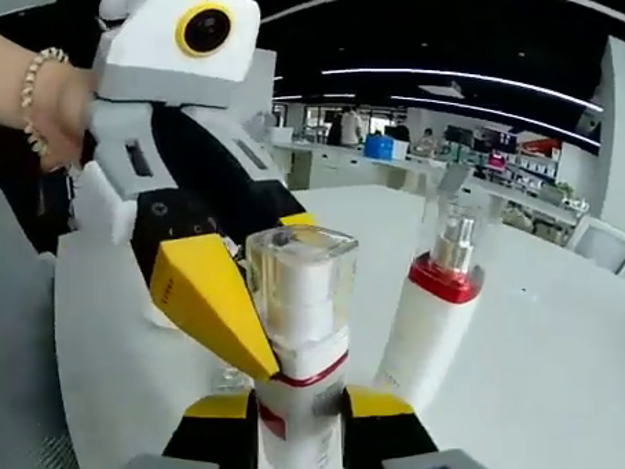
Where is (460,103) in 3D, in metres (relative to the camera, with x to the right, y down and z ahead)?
(3.095, -2.802, 5.063)

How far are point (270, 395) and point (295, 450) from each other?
0.094ft

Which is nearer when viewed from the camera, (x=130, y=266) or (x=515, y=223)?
(x=130, y=266)

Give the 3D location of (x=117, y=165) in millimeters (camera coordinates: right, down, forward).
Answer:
(-67, -26, 82)

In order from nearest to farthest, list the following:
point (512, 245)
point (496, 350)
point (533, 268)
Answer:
point (496, 350)
point (533, 268)
point (512, 245)

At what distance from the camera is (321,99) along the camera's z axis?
581.2 centimetres

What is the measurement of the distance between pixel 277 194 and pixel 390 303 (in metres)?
0.269

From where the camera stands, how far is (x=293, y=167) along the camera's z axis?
4.048 meters

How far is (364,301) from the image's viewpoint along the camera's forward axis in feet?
1.106

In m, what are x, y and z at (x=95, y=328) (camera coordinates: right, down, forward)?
(-0.227, 0.093, 0.229)

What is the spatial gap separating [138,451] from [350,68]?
19.275 feet

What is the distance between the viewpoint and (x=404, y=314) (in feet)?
0.489

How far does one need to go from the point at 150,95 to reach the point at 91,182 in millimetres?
52

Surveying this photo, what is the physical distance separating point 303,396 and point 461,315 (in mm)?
92

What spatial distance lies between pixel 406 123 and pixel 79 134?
20.495 feet

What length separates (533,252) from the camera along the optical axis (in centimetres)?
61.3

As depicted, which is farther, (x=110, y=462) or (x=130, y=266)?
(x=130, y=266)

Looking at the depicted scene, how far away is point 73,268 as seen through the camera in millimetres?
333

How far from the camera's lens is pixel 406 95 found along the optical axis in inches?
211.55

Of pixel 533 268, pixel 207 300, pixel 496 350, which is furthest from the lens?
pixel 533 268

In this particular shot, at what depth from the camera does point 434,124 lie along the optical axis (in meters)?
5.255

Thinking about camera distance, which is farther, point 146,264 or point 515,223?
point 515,223

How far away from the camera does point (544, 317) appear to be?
0.320 metres
